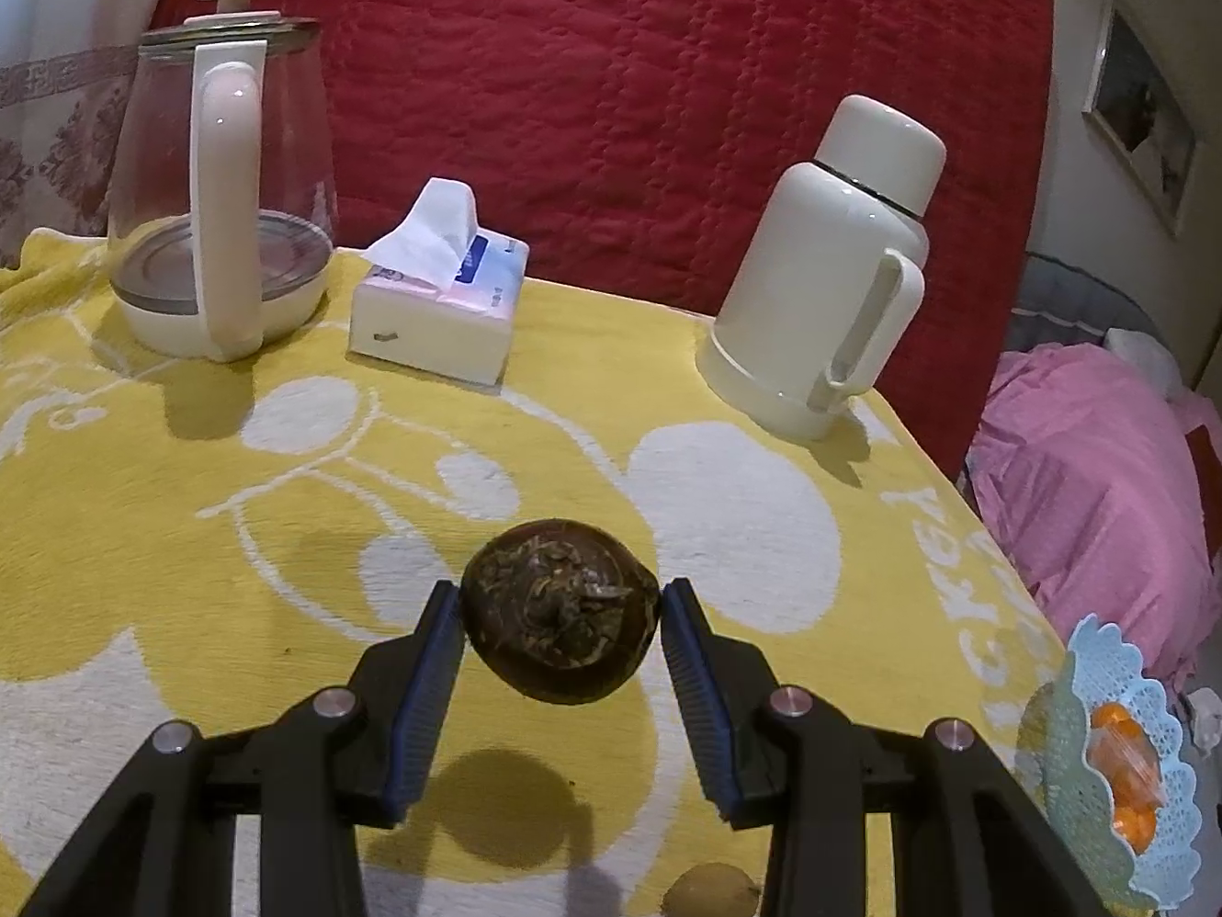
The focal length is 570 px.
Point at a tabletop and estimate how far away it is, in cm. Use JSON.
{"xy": [108, 506], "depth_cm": 18.1}
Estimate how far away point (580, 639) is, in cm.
10.7
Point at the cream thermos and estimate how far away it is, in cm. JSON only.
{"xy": [829, 274], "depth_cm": 32.3}
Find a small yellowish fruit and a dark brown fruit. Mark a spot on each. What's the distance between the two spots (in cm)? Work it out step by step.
Small yellowish fruit: at (710, 900), depth ≈ 12.4 cm
Dark brown fruit: at (560, 609), depth ≈ 10.9 cm
Gap in the image plane ≈ 11.2 cm
Depth gap = 12.4 − 10.9 = 1.5 cm
Distance = √(gap in the image plane² + depth gap²) = √(11.2² + 1.5²) = 11.3 cm
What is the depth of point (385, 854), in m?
0.131
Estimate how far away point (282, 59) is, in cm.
21.2
